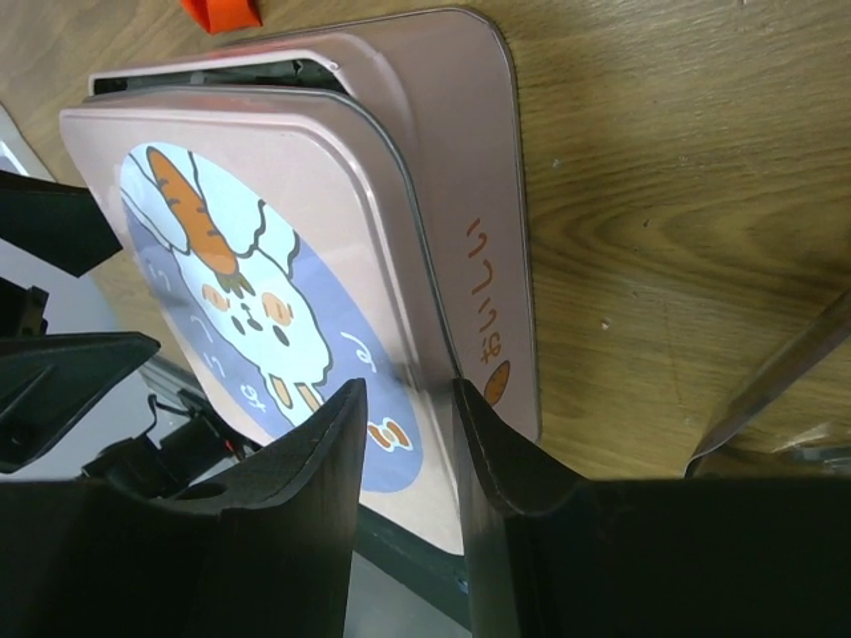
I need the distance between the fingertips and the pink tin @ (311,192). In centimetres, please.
6.0 centimetres
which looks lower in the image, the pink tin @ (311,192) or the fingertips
the fingertips
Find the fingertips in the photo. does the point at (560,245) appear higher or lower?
higher
